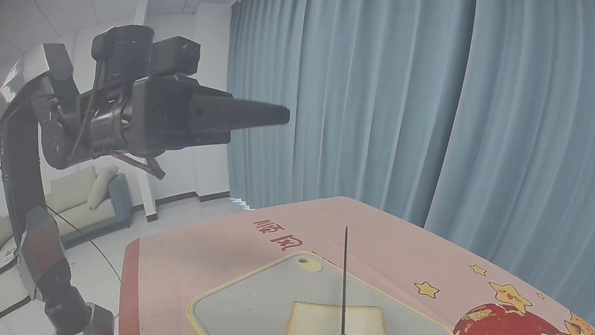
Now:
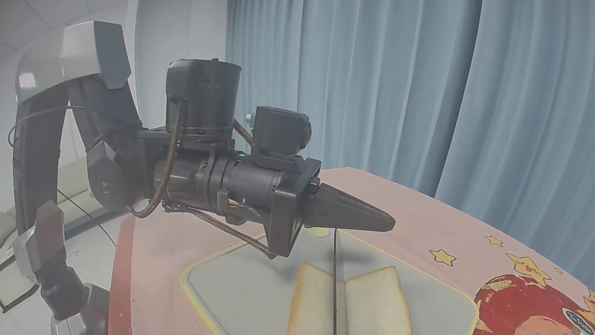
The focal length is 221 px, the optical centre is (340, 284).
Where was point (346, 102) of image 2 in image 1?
[341, 129]
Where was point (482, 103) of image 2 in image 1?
[471, 131]
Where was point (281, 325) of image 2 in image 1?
out of view
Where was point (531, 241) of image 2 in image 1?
[517, 266]
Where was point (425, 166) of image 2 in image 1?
[416, 192]
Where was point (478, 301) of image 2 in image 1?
[456, 331]
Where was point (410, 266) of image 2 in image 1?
[395, 300]
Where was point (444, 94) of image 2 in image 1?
[434, 123]
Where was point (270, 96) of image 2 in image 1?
hidden
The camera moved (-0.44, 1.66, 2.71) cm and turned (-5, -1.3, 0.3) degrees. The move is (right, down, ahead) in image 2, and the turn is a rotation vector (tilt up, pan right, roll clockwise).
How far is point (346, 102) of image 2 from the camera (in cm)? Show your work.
Same point in image 1: (341, 129)
Lens distortion: too large to triangulate
Depth ~ 104.3 cm
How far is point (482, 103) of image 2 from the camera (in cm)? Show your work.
Same point in image 1: (471, 131)
Lens distortion: too large to triangulate
Depth ~ 58.5 cm
